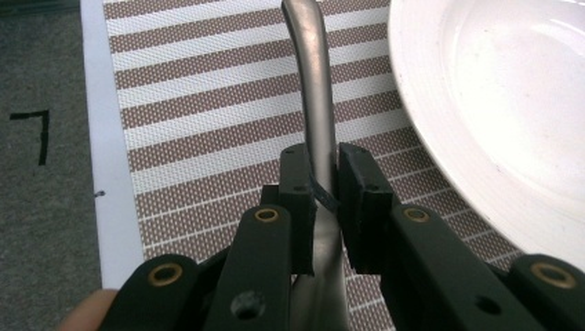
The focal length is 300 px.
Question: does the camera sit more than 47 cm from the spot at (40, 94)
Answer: Yes.

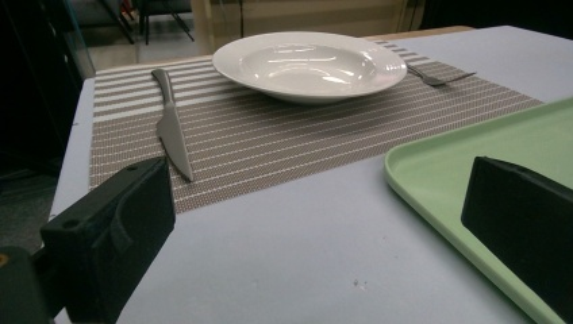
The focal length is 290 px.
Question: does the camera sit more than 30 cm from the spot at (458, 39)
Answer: Yes.

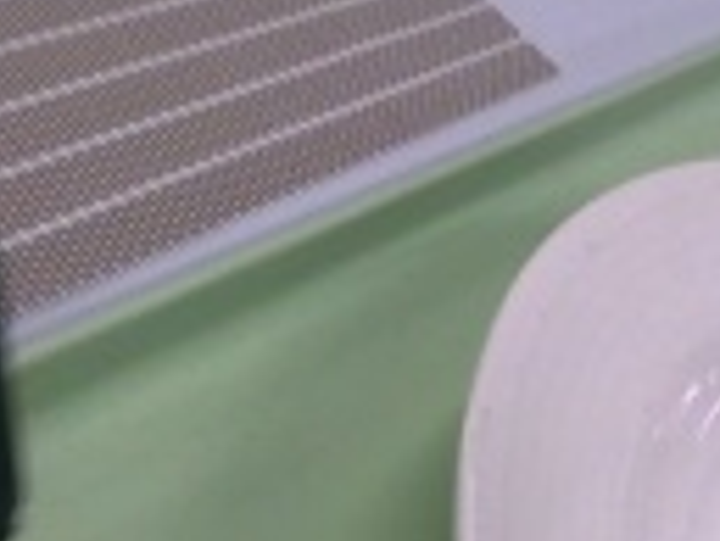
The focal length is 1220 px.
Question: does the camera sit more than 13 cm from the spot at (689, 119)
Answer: Yes.

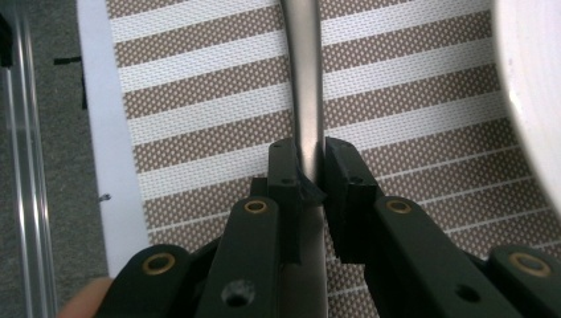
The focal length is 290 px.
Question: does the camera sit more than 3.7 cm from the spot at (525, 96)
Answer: Yes.

